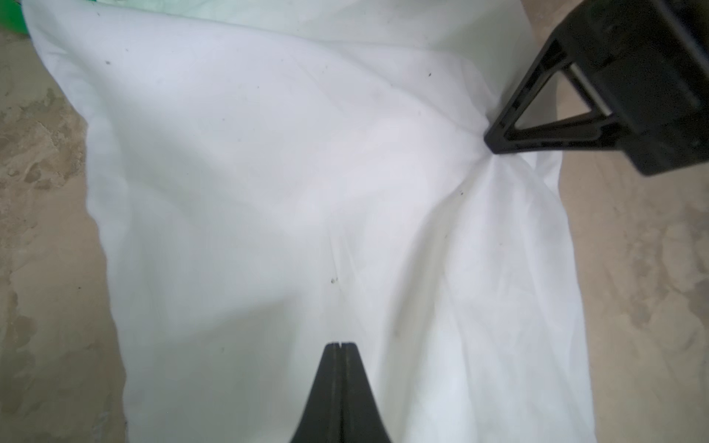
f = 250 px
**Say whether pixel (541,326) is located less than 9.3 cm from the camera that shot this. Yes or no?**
No.

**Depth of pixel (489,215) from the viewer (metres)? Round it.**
Estimated at 0.16 m.

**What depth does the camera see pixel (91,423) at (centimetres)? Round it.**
About 16 cm.

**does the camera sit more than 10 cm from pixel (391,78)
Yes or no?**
Yes.

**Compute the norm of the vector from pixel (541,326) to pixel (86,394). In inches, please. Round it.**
They're about 12 in apart.

